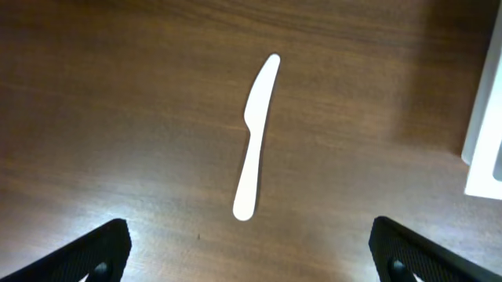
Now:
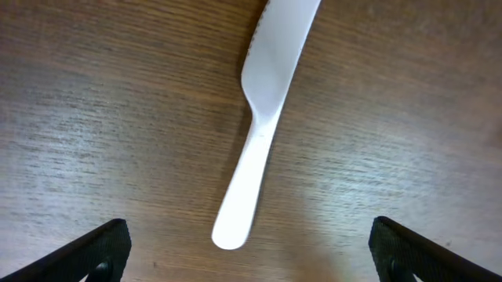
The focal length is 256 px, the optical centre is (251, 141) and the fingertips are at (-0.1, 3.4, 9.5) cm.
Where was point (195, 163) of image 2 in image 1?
[224, 163]
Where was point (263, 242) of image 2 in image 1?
[268, 220]
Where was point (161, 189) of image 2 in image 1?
[204, 179]
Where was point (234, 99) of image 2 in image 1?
[242, 126]
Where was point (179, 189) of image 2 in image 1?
[214, 179]
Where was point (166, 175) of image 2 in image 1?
[206, 170]
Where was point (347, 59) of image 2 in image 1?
[293, 105]
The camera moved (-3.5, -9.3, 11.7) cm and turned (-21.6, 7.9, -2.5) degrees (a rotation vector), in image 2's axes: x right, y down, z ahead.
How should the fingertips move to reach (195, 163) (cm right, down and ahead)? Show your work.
Same point in image 1: (224, 163)
Lens distortion: small
Without the rotation = (224, 163) rotated by (21.6, -7.9, 2.5) degrees = (186, 61)
Shift in y = 61 − 163 = -102 px
Pixels from centre = 61 − 141 = -80 px
Depth = (focal length × move down − pixels from centre × move ahead) ÷ shift = (256 × (-9.3) − (-80) × 11.7) ÷ (-102) = (-2380.8 − (-936)) ÷ (-102) = -1444.8 ÷ (-102) = 14.2 cm
Right of the camera = (x − centre x) × depth ÷ focal length = (195 − 251) × 14.2 ÷ 256 = -3.1 cm
Down from the camera = (y − centre y) × depth ÷ focal length = (163 − 141) × 14.2 ÷ 256 = 1.2 cm
From the fingertips = (right, down, depth) − fingertips = (-3.1, 1.2, 14.2) − (-0.1, 3.4, 9.5) = (-3.0, -2.2, 4.7) cm
If I closed now, would that point be between the fingertips? no
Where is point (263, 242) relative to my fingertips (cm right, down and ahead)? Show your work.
Same point in image 1: (268, 220)
Lens distortion: small
Without the rotation = (268, 220) rotated by (21.6, -7.9, 2.5) degrees = (231, 121)
Shift in y = 121 − 242 = -121 px
Pixels from centre = 121 − 141 = -20 px
Depth = (focal length × move down − pixels from centre × move ahead) ÷ shift = (256 × (-9.3) − (-20) × 11.7) ÷ (-121) = (-2380.8 − (-234)) ÷ (-121) = -2146.8 ÷ (-121) = 17.7 cm
Right of the camera = (x − centre x) × depth ÷ focal length = (263 − 251) × 17.7 ÷ 256 = 0.8 cm
Down from the camera = (y − centre y) × depth ÷ focal length = (242 − 141) × 17.7 ÷ 256 = 7.0 cm
From the fingertips = (right, down, depth) − fingertips = (0.8, 7.0, 17.7) − (-0.1, 3.4, 9.5) = (0.9, 3.6, 8.2) cm
If I closed now, would that point be between the fingertips? no
